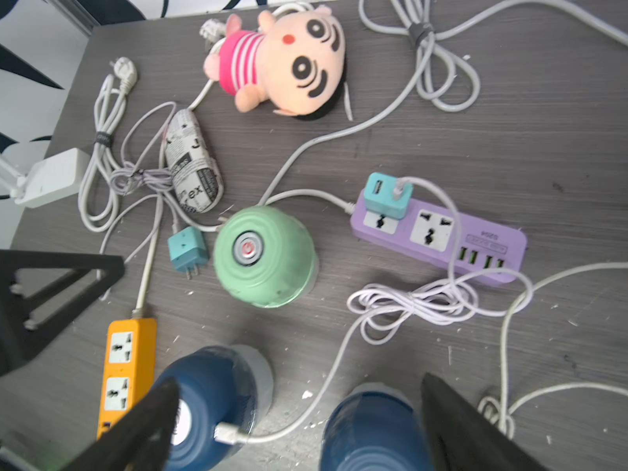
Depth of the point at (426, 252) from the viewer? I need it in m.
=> The camera is 0.263 meters from the point at (426, 252).
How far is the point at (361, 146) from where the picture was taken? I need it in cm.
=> Approximately 33.7 centimeters.
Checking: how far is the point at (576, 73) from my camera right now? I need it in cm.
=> 29.6 centimeters.
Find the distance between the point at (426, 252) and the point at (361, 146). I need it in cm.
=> My estimate is 15.1 centimeters.
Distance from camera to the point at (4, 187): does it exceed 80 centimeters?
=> no
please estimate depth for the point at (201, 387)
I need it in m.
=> Maybe 0.204 meters.
